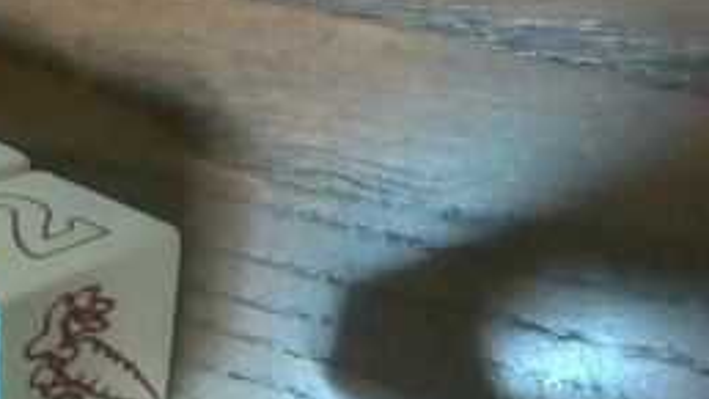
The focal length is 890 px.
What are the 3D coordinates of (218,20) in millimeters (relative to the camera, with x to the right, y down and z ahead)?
(-16, -21, 102)

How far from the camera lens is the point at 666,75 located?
3.15 inches

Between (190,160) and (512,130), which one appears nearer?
(512,130)

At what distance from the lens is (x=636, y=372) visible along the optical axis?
0.287 feet

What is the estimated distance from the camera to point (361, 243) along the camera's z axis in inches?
3.91

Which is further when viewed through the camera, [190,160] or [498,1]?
[190,160]

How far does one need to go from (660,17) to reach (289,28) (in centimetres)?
3.7

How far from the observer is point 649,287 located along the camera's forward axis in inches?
3.35

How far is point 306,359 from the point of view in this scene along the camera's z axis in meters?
0.108

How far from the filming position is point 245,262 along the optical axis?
10.9 cm

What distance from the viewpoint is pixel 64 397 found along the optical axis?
0.103 m

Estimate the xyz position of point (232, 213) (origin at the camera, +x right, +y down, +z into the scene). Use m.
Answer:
(-0.015, 0.002, 0.108)

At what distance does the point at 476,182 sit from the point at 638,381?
23 millimetres

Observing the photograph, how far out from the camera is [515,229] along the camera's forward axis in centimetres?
9.0

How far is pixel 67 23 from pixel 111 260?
0.035m

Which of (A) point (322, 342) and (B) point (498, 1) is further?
(A) point (322, 342)

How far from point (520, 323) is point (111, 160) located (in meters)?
0.057

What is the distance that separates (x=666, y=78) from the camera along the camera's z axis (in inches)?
3.15

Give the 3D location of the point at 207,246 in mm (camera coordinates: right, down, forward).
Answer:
(-19, 6, 112)

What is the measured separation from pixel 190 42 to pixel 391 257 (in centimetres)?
3.5
